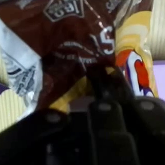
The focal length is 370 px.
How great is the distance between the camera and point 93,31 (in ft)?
0.506

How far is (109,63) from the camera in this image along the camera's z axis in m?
0.163

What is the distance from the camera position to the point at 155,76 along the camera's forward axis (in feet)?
1.413

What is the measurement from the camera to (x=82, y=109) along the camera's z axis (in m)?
0.141

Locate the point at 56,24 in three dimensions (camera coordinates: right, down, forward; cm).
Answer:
(-1.1, -2.3, 14.9)

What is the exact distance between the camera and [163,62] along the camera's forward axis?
1.363 feet

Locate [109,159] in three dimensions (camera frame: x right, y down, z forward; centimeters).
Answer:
(0.6, 1.9, 9.8)

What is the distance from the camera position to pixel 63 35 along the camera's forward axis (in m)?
0.151

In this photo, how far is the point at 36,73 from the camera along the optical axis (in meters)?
0.152

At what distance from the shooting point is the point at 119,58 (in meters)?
0.168

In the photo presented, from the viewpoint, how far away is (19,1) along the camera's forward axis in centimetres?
14.3
